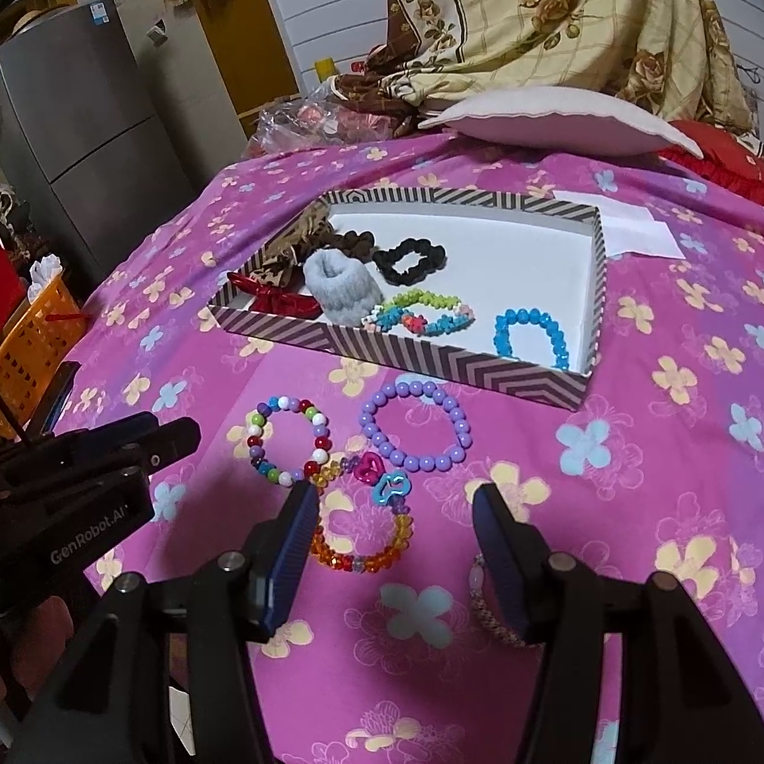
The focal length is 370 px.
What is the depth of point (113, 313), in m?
0.43
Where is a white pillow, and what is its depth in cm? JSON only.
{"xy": [579, 121], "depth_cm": 35.4}
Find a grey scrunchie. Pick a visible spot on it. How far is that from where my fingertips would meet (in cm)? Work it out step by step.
Where the fingertips would meet: pixel (394, 497), depth ≈ 12.9 cm
Grey scrunchie: pixel (340, 283), depth ≈ 26.1 cm
Forward = object depth − fingertip depth = 26.1 − 12.9 = 13.2 cm
Right of the fingertips ≈ -3.9 cm
Down from the fingertips ≈ -12.1 cm
Straight-line distance = √(forward² + right² + down²) = √(13.2² + (-3.9)² + (-12.1)²) = 18.3 cm
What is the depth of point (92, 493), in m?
0.08
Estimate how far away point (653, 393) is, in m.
0.20
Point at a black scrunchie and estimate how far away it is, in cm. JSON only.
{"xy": [433, 256], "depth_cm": 31.5}
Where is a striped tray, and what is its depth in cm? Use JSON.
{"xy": [443, 361], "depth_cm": 22.8}
